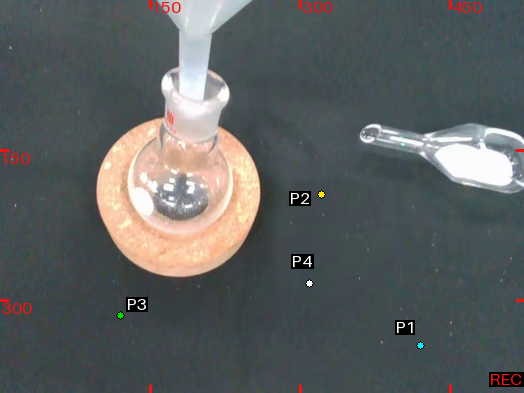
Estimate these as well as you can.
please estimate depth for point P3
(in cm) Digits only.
24.5

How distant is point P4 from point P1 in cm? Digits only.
6.7

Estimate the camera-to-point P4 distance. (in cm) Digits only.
26.7

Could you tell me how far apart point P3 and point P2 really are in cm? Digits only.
12.6

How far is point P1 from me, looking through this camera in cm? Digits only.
26.5

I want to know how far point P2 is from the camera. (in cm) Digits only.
28.6

